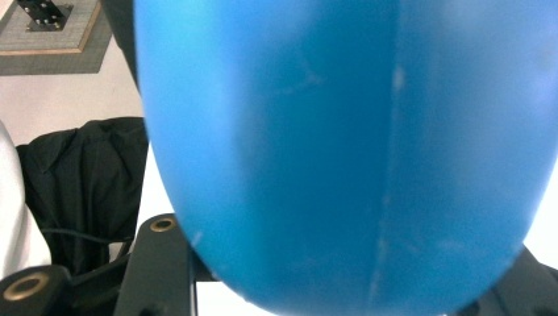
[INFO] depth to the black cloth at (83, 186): 15.3 inches
